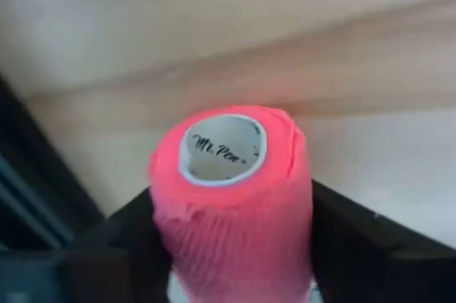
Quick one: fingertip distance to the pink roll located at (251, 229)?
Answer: Roughly 39 mm.
